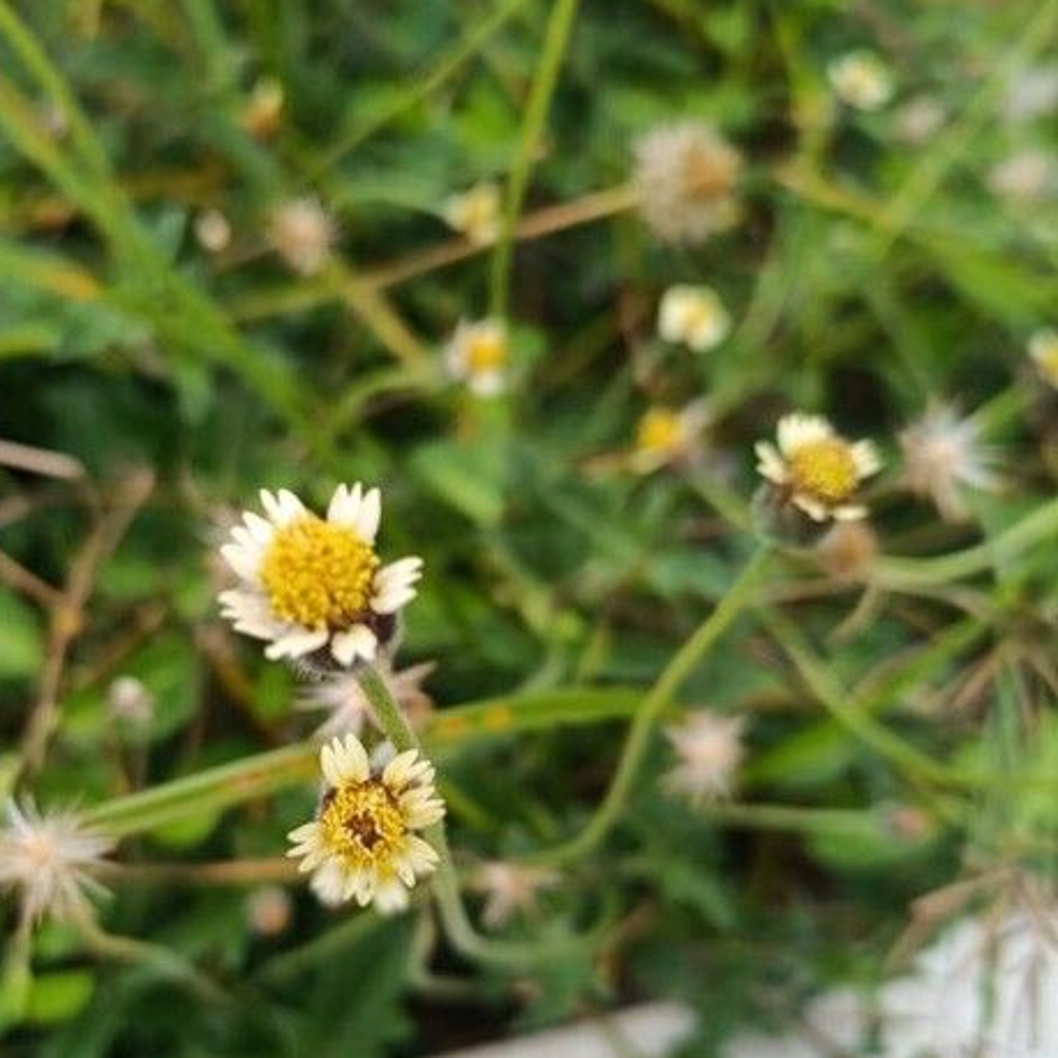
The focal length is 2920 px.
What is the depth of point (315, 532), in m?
0.241
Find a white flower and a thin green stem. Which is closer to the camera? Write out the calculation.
White flower: pixel (315, 578), depth ≈ 24.0 cm
Thin green stem: pixel (657, 710), depth ≈ 30.7 cm
Comparison: 24.0 < 30.7
Answer: white flower
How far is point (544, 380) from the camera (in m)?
0.371
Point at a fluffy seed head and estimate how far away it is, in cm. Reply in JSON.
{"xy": [45, 862], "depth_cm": 27.6}
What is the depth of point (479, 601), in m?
0.337
